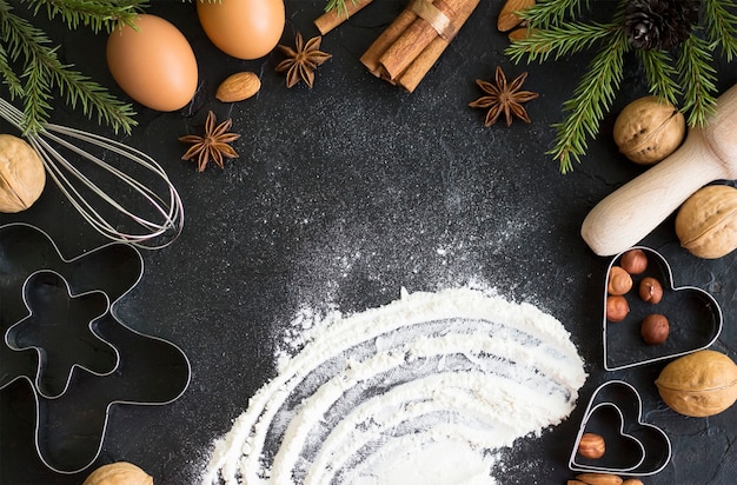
**How far is the walnut shell at pixel (649, 130) from where the picture was taken? No need to be exact. Don't use digits.**
Sixty-four centimetres.

**From the camera, how far is the evergreen sprig at pixel (590, 101)? No need to be exact. Don't use digits.**
Sixty-three centimetres.

**What does the metal heart cookie cutter at pixel (674, 305) measure across? No need to be exact. Don't use digits.**
Seven centimetres.

**How far apart, point to point, are the star anise at pixel (503, 98) and the egg shell at pixel (153, 64)? No need to be exact. Don't use digits.**
Nineteen centimetres.

**What's the minimum gripper opening that fits around the walnut shell at pixel (649, 130)? No need to be exact. Don't use digits.**
Four centimetres.

**What's the actual width across the star anise at pixel (503, 98)? No need to be exact. Don't use digits.**
Three centimetres.

**The walnut shell at pixel (649, 130) and the evergreen sprig at pixel (590, 101): distance? No need to be exact. Don't use digits.**
Four centimetres.

**Would a 6 centimetres slot accommodate the egg shell at pixel (153, 64) widthwise? (Y/N)**
Y.

